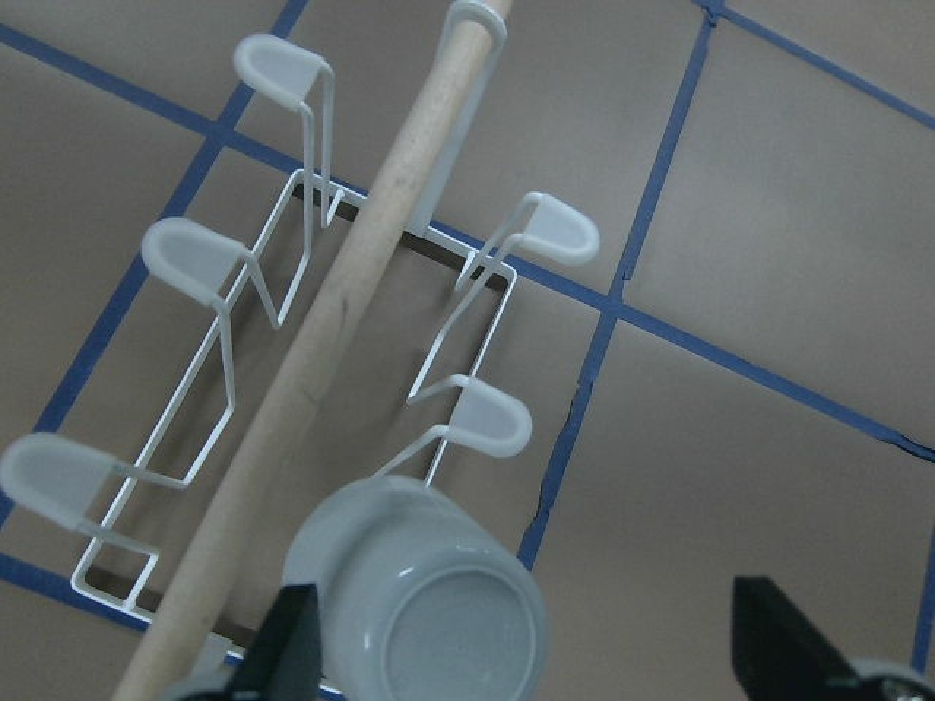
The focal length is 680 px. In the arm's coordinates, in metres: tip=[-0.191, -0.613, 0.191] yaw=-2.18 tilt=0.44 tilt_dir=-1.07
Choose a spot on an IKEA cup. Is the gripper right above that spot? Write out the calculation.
IKEA cup: pixel (433, 614)
Where the gripper would land: (499, 592)
Offset right in the picture ~ -0.017 m
Offset up in the picture ~ -0.005 m
Picture right, in the arm's axes = (cos(yaw), sin(yaw)) = (cos(-2.18), sin(-2.18)) = (-0.572, -0.820)
Picture up, in the arm's axes = (-sin(yaw), cos(yaw)) = (0.820, -0.572)
Move = offset right * picture right + offset up * picture up = -0.017 * (-0.572, -0.820) + (-0.005) * (0.820, -0.572) = (0.006, 0.017) m
Target = tip + move = (-0.191, -0.613) + (0.006, 0.017) = (-0.185, -0.596) m
Distance to move = sqrt(0.006**2 + 0.017**2) = 0.018 m
Lined up (within 0.02 m)? 0.018 < 0.02, so yes
